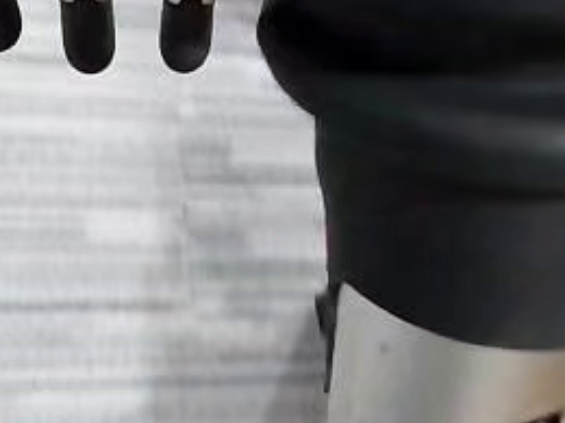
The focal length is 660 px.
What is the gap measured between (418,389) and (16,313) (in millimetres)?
573

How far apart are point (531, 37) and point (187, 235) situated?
2.088 feet

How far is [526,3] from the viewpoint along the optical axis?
5.4 cm

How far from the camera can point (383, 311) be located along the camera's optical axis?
0.257 ft

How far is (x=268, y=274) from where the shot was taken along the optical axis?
694 millimetres

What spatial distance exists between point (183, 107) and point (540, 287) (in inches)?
28.07

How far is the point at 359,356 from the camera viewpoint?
85 millimetres

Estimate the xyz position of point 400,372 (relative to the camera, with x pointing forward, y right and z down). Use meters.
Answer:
(0.081, 0.013, 0.019)

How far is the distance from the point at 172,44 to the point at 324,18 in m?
0.139

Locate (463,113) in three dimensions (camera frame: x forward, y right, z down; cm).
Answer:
(6.2, 1.5, -0.9)

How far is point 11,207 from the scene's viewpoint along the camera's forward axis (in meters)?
0.626

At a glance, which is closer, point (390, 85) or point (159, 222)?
point (390, 85)

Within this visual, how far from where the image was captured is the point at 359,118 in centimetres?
6.6

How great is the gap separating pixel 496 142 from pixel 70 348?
0.582 meters

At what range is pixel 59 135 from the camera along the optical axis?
682 mm

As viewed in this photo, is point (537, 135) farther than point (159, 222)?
No

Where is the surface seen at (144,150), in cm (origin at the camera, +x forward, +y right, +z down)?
(71.1, -15.3, -6.8)

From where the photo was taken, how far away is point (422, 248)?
0.235 ft

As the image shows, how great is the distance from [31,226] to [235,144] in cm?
25.5

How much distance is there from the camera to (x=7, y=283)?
0.592 m
